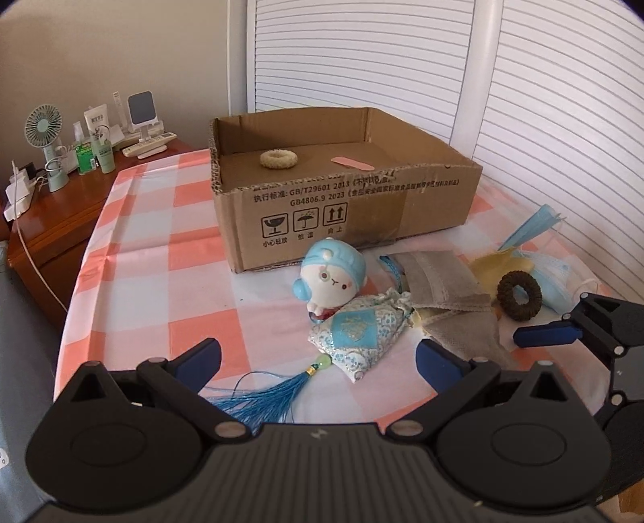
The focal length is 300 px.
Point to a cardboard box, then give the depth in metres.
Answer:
[354,213], 0.241 metres

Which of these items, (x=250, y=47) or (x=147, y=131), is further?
(x=250, y=47)

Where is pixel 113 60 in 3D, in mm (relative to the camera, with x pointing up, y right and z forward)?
(593, -577, 536)

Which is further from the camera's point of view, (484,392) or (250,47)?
(250,47)

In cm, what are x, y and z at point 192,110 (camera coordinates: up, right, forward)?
(53.3, -41.7, 83.2)

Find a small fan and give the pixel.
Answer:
(44, 133)

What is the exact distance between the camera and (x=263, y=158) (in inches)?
14.04

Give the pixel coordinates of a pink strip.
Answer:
[352, 162]

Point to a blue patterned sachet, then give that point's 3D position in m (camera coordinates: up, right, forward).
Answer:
(358, 330), at (-0.038, 0.026, 0.187)

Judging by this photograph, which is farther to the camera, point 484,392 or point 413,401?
point 413,401

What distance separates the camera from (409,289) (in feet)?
0.712

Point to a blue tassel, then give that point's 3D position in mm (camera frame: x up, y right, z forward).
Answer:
(266,396), at (-77, -32, 170)

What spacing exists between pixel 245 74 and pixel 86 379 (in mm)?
1082

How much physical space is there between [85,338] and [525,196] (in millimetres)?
631

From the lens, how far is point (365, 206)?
239 millimetres

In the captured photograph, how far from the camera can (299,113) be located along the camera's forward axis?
39.8 centimetres

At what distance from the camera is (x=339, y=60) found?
1.973ft

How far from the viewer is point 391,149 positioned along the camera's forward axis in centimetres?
40.9

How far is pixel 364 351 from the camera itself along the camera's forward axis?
0.179 m

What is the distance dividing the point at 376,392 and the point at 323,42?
78.2cm

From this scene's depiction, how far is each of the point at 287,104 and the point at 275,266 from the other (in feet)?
2.456

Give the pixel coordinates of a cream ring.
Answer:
(278, 158)

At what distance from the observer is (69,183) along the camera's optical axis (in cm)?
50.0
